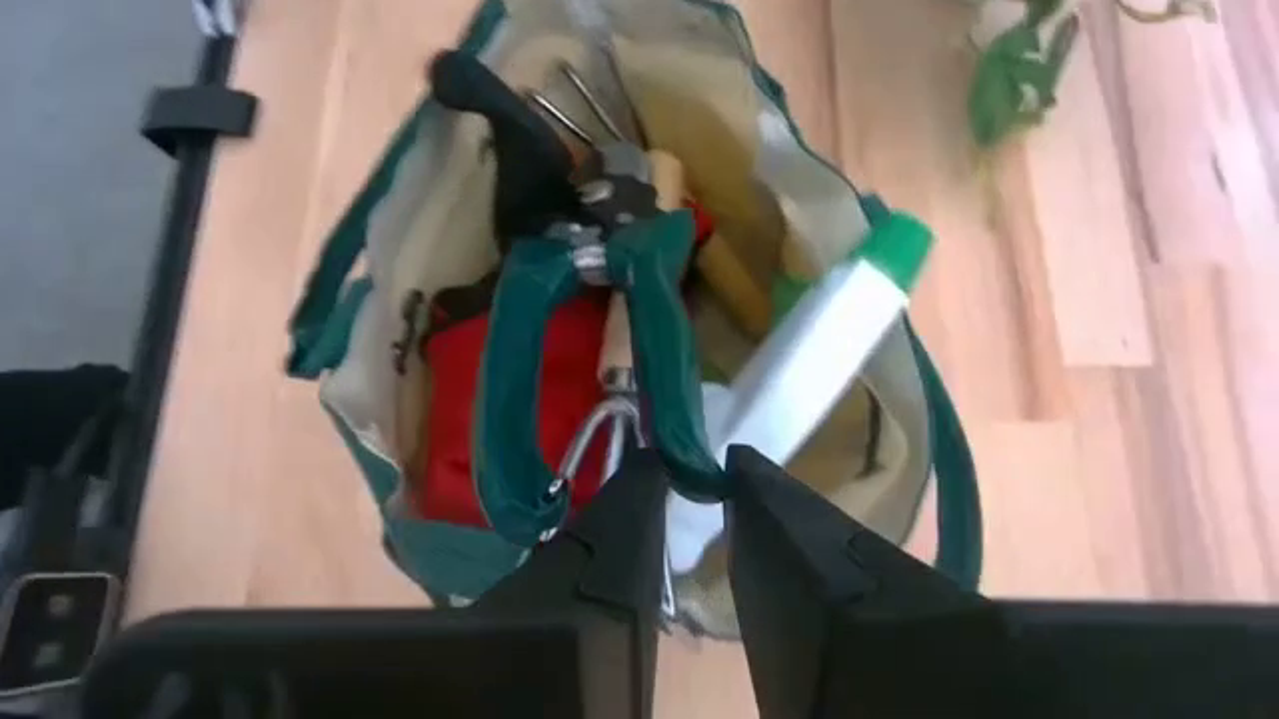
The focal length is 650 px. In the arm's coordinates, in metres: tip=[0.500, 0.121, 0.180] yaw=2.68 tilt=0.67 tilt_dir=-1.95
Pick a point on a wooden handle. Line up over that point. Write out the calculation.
Wooden handle: pixel (668, 170)
Going straight down, the gripper lands at: (697, 474)
Offset right in the picture ≈ -0.004 m
Offset up in the picture ≈ 0.086 m
Picture right, in the arm's axes = (cos(yaw), sin(yaw)) = (cos(2.68), sin(2.68)) = (-0.895, 0.445)
Picture up, in the arm's axes = (-sin(yaw), cos(yaw)) = (-0.445, -0.895)
Move = offset right × picture right + offset up × picture up = -0.004 × (-0.895, 0.445) + 0.086 × (-0.445, -0.895) = (-0.035, -0.079) m
Target = tip + move = (0.500, 0.121) + (-0.035, -0.079) = (0.465, 0.042) m
Length of the move = √((-0.035)² + (-0.079)²) = 0.086 m
Already lined up (within 0.02 m)? 0.086 ≥ 0.02, so no
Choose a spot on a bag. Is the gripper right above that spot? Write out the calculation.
Bag: pixel (414, 228)
Going straight down, the gripper lands at: (697, 474)
Offset right in the picture ≈ -0.071 m
Offset up in the picture ≈ 0.070 m
Picture right, in the arm's axes = (cos(yaw), sin(yaw)) = (cos(2.68), sin(2.68)) = (-0.895, 0.445)
Picture up, in the arm's axes = (-sin(yaw), cos(yaw)) = (-0.445, -0.895)
Move = offset right × picture right + offset up × picture up = -0.071 × (-0.895, 0.445) + 0.070 × (-0.445, -0.895) = (0.032, -0.094) m
Target = tip + move = (0.500, 0.121) + (0.032, -0.094) = (0.532, 0.027) m
Length of the move = √(0.032² + (-0.094)²) = 0.099 m
Lined up (within 0.02 m)? 0.099 ≥ 0.02, so no
